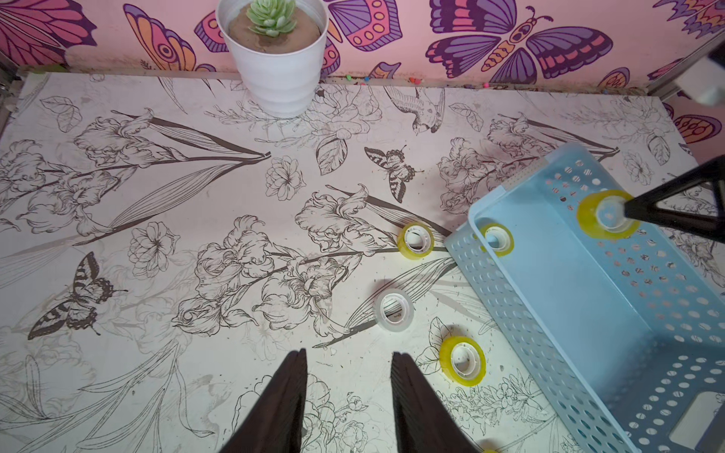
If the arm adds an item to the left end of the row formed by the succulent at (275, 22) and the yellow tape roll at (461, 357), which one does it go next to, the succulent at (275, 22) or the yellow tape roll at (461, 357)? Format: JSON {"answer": "the succulent"}
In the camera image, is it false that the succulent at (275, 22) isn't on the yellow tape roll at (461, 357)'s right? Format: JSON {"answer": "no"}
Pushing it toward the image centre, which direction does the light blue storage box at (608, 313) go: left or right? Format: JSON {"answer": "left"}
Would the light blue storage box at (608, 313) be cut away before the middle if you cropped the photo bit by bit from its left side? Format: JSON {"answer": "no"}
